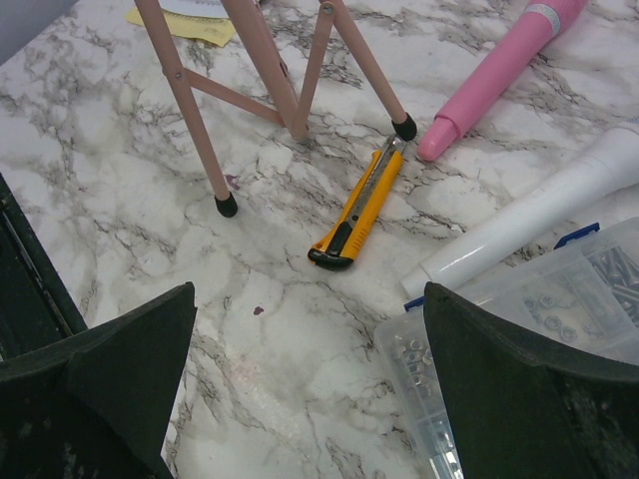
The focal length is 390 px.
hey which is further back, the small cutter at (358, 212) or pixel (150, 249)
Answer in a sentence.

Looking at the small cutter at (358, 212) and pixel (150, 249), the one further back is pixel (150, 249).

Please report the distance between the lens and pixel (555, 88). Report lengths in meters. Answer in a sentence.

The estimated depth of pixel (555, 88) from the camera is 0.361 meters.

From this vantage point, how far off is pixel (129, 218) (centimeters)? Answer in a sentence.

The distance from the camera to pixel (129, 218) is 43.5 centimeters.

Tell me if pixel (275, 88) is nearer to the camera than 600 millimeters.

yep

